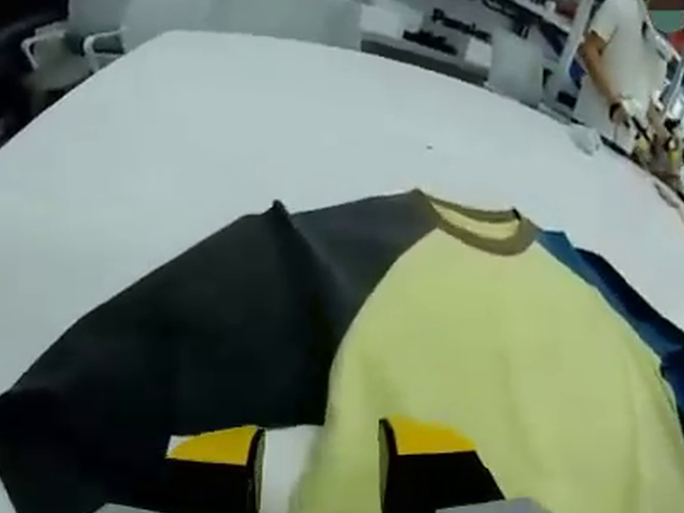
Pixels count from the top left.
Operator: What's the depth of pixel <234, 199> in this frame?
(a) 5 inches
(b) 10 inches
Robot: (b) 10 inches
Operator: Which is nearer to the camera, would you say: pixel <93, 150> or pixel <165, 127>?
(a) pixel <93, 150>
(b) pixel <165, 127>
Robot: (a) pixel <93, 150>
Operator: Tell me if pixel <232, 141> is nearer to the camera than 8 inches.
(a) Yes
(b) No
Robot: (b) No
